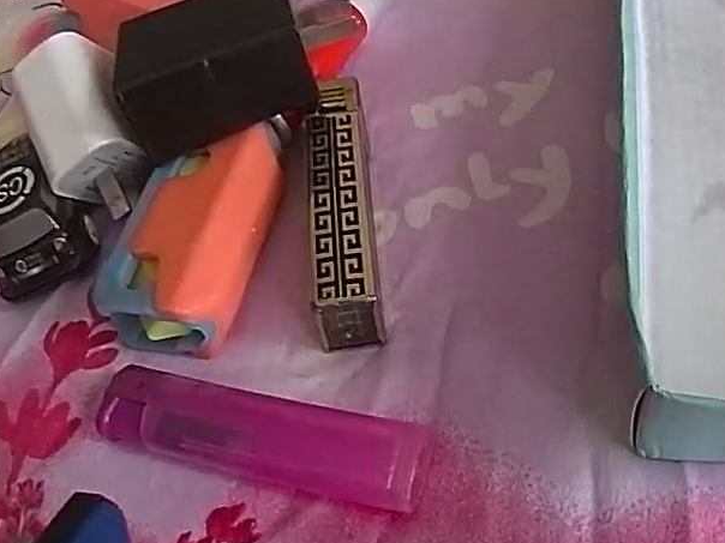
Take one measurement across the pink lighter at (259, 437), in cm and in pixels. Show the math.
Real size ≈ 1.9 cm
Edge pixels: (250, 480), (268, 395)
Apparent size = √((268 − 250)² + (480 − 395)²) = 87 px
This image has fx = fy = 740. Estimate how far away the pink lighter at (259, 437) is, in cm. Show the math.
Depth = focal length × real size ÷ apparent size = 740 × 1.9 ÷ 87 = 16.2 cm
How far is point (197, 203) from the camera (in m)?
0.182
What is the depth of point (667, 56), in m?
0.212
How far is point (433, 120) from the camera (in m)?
0.215
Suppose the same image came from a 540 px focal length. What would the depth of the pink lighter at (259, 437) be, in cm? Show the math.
Depth = focal length × real size ÷ apparent size = 540 × 1.9 ÷ 87 = 11.8 cm
